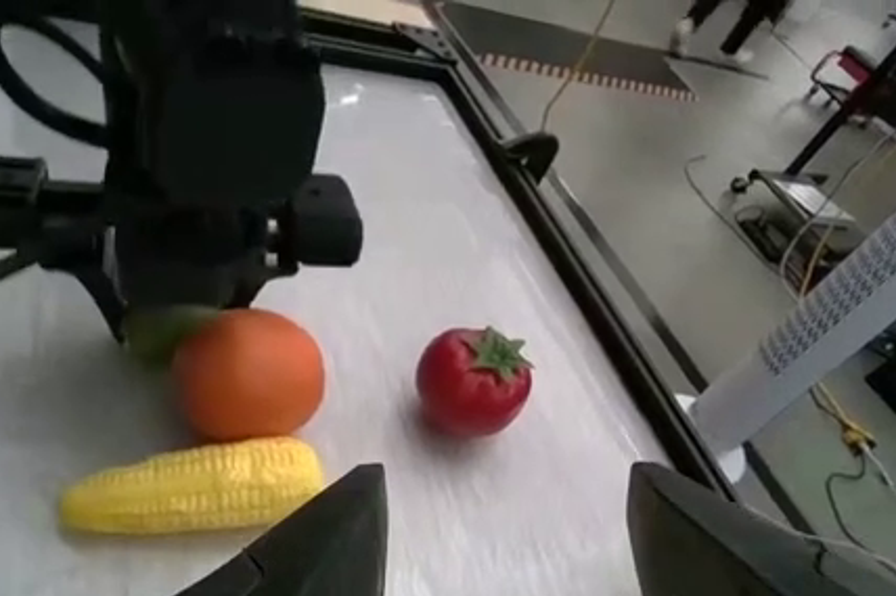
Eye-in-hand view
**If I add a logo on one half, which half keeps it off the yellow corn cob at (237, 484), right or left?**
right

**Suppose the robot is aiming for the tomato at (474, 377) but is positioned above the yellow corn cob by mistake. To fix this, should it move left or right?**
right

